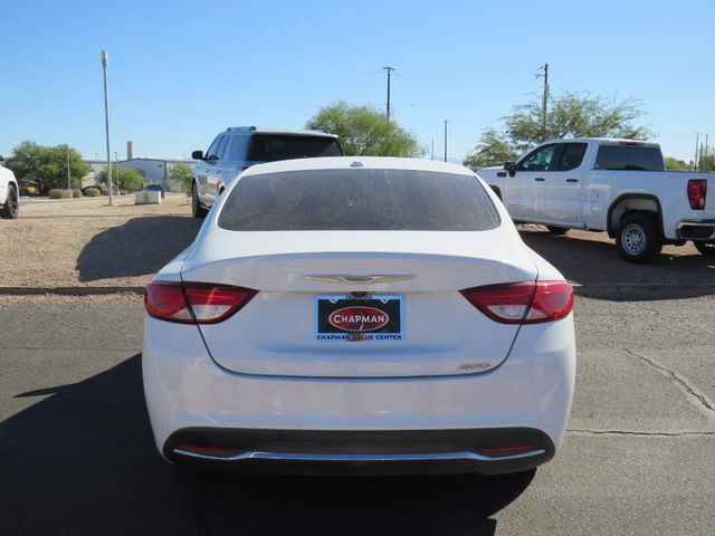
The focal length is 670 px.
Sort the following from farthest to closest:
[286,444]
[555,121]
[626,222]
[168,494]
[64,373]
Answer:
[555,121] > [626,222] > [64,373] > [168,494] > [286,444]

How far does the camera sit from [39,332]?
6715 millimetres

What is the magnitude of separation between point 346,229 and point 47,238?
977 centimetres

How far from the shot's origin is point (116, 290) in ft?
28.0

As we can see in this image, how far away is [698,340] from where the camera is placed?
6.65 m

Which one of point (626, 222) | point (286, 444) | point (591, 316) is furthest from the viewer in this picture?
point (626, 222)

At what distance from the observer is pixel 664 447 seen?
4098 millimetres

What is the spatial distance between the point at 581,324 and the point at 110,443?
5.05 meters

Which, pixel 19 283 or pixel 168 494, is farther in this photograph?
pixel 19 283

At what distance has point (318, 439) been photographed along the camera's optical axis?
276 cm

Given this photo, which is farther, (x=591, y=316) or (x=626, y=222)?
(x=626, y=222)

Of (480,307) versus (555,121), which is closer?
(480,307)

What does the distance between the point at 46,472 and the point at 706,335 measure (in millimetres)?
6169

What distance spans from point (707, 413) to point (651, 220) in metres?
6.38

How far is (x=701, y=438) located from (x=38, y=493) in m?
3.92

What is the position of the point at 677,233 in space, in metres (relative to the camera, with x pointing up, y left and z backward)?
(0.51, -4.78, -9.93)

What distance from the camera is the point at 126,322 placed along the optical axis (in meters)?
7.09

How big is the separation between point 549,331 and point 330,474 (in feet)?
3.70

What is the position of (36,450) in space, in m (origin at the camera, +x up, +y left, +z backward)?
(-1.08, 1.90, -3.94)

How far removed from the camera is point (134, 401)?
4746 millimetres

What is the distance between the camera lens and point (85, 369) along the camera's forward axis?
5.48 m

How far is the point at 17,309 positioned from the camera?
7.72m

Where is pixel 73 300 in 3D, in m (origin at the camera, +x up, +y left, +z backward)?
(-0.41, 3.50, -8.19)
